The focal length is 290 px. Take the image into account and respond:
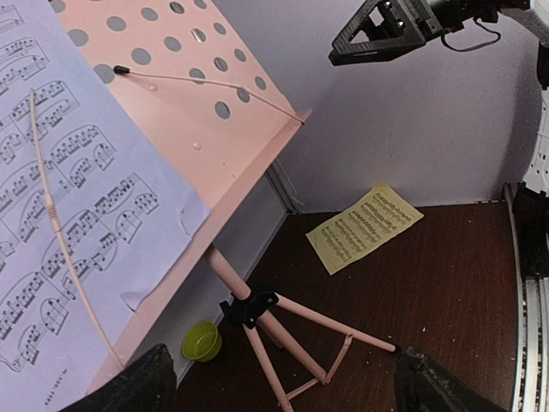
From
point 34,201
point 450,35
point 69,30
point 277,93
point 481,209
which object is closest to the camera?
point 34,201

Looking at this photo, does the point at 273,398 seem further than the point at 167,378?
Yes

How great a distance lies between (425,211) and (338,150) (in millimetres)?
307

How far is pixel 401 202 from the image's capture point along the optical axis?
78.2cm

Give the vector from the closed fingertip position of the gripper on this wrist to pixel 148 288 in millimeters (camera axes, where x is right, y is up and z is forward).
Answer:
(-90, 4, 82)

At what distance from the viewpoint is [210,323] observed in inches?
26.96

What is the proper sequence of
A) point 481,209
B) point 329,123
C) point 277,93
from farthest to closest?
1. point 329,123
2. point 481,209
3. point 277,93

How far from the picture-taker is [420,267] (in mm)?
593

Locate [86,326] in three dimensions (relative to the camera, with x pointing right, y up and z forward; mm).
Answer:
(-118, -67, 138)

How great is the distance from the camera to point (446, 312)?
0.478 m

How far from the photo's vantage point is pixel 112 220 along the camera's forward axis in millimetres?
168

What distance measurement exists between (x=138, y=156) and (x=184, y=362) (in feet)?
2.177

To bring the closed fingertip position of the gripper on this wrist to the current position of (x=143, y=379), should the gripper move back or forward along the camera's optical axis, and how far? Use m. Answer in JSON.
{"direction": "back", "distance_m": 0.023}

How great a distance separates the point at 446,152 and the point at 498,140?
15.0cm

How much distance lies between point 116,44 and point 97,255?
17.3 cm

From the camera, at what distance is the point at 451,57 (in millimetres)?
510

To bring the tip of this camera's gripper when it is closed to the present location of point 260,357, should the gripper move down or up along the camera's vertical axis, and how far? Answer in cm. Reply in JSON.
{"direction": "down", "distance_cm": 12.3}

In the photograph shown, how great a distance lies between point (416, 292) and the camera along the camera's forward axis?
1.804 feet

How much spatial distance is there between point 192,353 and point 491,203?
2.808 ft

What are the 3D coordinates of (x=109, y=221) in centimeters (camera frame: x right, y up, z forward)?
(-11.3, -0.5, 16.6)

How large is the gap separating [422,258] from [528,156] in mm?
406

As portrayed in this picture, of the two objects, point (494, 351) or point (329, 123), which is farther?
point (329, 123)

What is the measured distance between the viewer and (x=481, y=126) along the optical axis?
1.892 feet

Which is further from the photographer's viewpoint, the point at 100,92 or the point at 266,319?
the point at 266,319

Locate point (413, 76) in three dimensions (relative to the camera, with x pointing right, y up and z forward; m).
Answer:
(0.314, 0.328, 0.586)

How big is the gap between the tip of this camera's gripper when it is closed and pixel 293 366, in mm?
525

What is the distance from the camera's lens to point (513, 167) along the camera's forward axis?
1.938 feet
